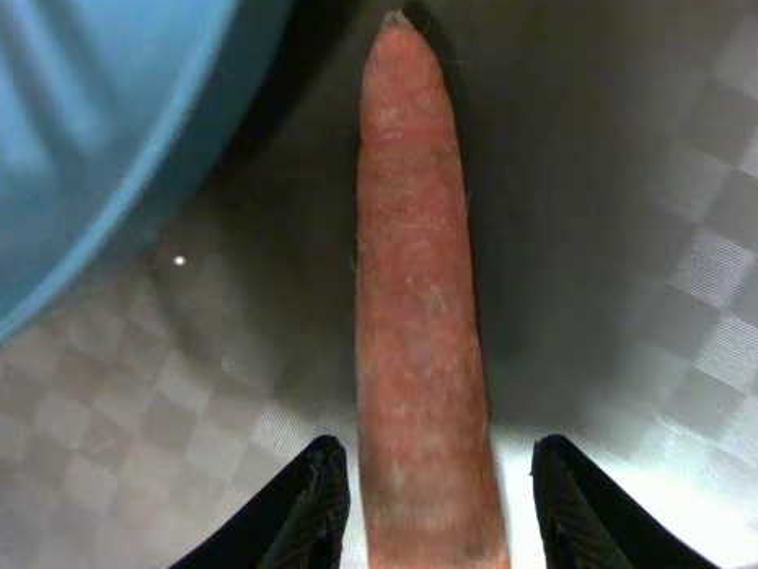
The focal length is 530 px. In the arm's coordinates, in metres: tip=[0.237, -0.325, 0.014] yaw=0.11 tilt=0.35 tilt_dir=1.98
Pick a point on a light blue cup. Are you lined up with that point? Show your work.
Light blue cup: pixel (83, 80)
Going straight down, the gripper lands at: (439, 420)
Offset right in the image ≈ -0.075 m
Offset up in the image ≈ 0.073 m
Image right, in the arm's axes = (cos(yaw), sin(yaw)) = (cos(0.11), sin(0.11)) = (0.994, 0.110)
Image up, in the arm's axes = (-sin(yaw), cos(yaw)) = (-0.110, 0.994)
Move = offset right · image right + offset up · image up = -0.075 · (0.994, 0.110) + 0.073 · (-0.110, 0.994) = (-0.083, 0.064) m
Target = tip + move = (0.237, -0.325) + (-0.083, 0.064) = (0.154, -0.261) m
Length of the move = √((-0.083)² + 0.064²) = 0.105 m
Lined up (within 0.02 m)? 0.105 ≥ 0.02, so no
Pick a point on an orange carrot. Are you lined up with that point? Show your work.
Orange carrot: pixel (414, 274)
Going straight down, the gripper lands at: (439, 420)
Offset right in the image ≈ -0.003 m
Offset up in the image ≈ 0.035 m
Image right, in the arm's axes = (cos(yaw), sin(yaw)) = (cos(0.11), sin(0.11)) = (0.994, 0.110)
Image up, in the arm's axes = (-sin(yaw), cos(yaw)) = (-0.110, 0.994)
Move = offset right · image right + offset up · image up = -0.003 · (0.994, 0.110) + 0.035 · (-0.110, 0.994) = (-0.007, 0.034) m
Target = tip + move = (0.237, -0.325) + (-0.007, 0.034) = (0.230, -0.291) m
Length of the move = √((-0.007)² + 0.034²) = 0.035 m
Lined up (within 0.02 m)? 0.035 ≥ 0.02, so no
